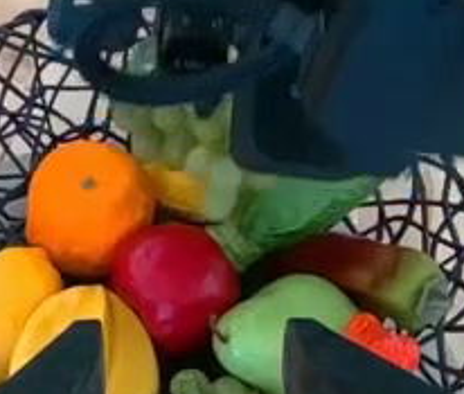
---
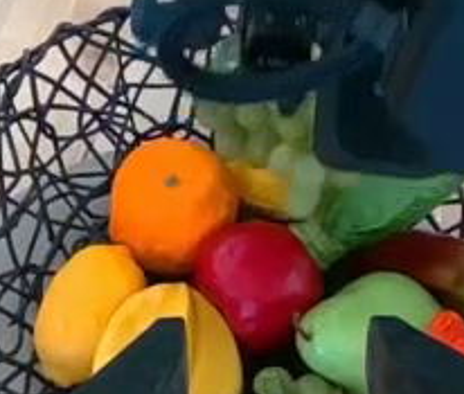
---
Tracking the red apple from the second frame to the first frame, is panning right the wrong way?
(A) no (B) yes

B

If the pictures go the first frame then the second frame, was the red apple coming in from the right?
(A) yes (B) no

B

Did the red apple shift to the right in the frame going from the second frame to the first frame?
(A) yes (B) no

B

